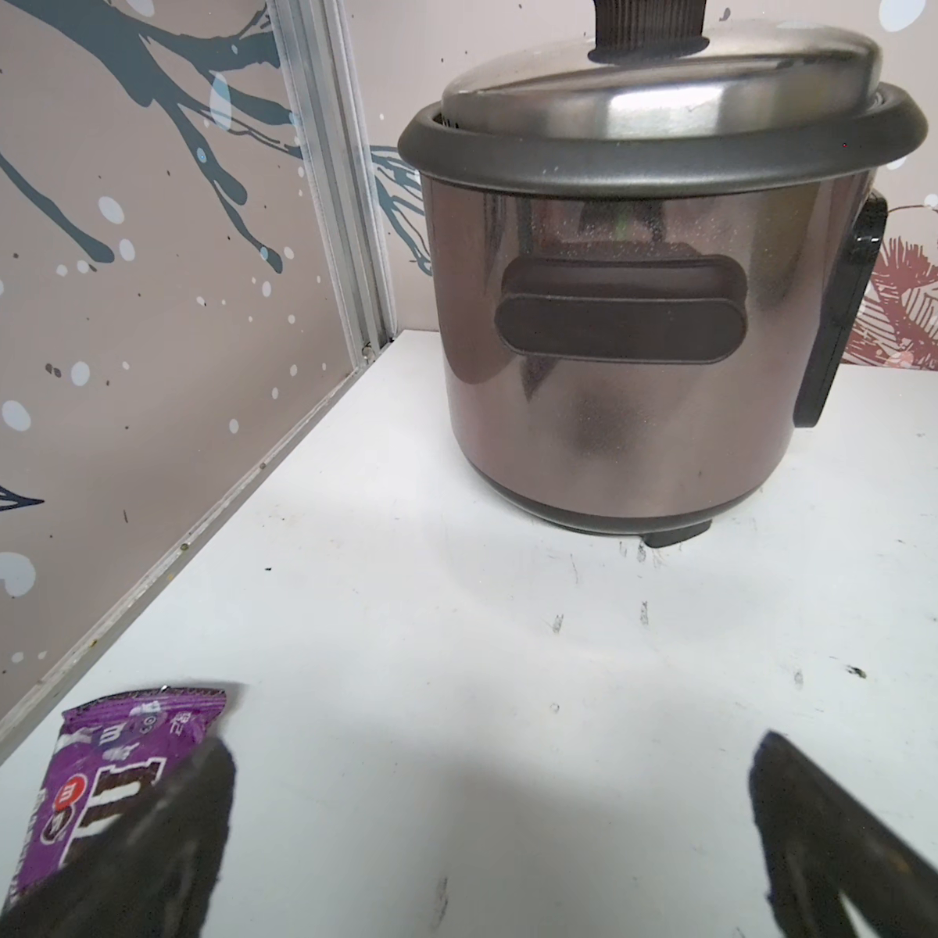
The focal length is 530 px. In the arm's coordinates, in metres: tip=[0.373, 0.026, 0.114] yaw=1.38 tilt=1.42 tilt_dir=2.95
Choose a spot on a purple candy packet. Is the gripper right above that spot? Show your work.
Purple candy packet: at (127, 737)
Going straight down, the gripper lands: below the image
Error right in the image ≈ -0.139 m
Error up in the image ≈ 0.057 m
Image right, in the arm's axes = (cos(yaw), sin(yaw)) = (cos(1.38), sin(1.38)) = (0.190, 0.982)
Image up, in the arm's axes = (-sin(yaw), cos(yaw)) = (-0.982, 0.190)
Move = error right · image right + error up · image up = -0.139 · (0.190, 0.982) + 0.057 · (-0.982, 0.190) = (-0.082, -0.126) m
New position = tip + move = (0.373, 0.026) + (-0.082, -0.126) = (0.291, -0.100) m
Distance to move = √((-0.082)² + (-0.126)²) = 0.150 m
Lined up (within 0.02 m)? 0.150 ≥ 0.02, so no
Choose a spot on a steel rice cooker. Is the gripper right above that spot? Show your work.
Steel rice cooker: at (658, 213)
Going straight down, the gripper lands: below the image
Error right in the image ≈ 0.056 m
Error up in the image ≈ 0.126 m
Image right, in the arm's axes = (cos(yaw), sin(yaw)) = (cos(1.38), sin(1.38)) = (0.190, 0.982)
Image up, in the arm's axes = (-sin(yaw), cos(yaw)) = (-0.982, 0.190)
Move = error right · image right + error up · image up = 0.056 · (0.190, 0.982) + 0.126 · (-0.982, 0.190) = (-0.113, 0.079) m
New position = tip + move = (0.373, 0.026) + (-0.113, 0.079) = (0.260, 0.105) m
Distance to move = √((-0.113)² + 0.079²) = 0.138 m
Lined up (within 0.02 m)? 0.138 ≥ 0.02, so no
